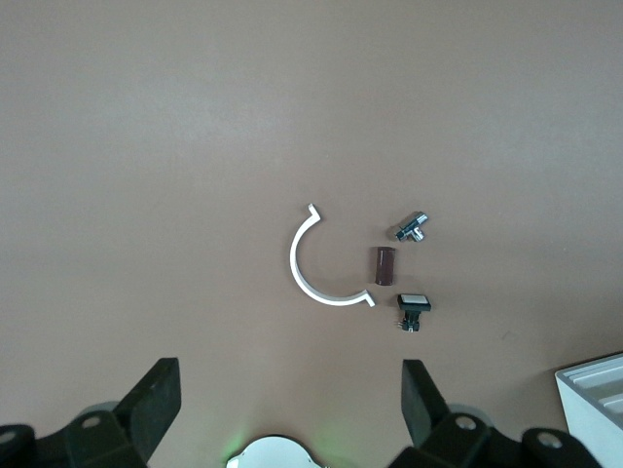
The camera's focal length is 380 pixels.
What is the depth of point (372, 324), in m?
0.668
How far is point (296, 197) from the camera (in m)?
0.633
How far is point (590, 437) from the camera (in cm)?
60.2
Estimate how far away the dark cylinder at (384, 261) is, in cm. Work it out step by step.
True span ≈ 6.3 cm
Edge pixels: (383, 285), (386, 247)
Span in the image = sqrt((386 - 383)^2 + (285 - 247)^2) = 38 px
Distance from the camera = focal length * true span / span in the image = 380 * 6.3 / 38 = 63.0 cm
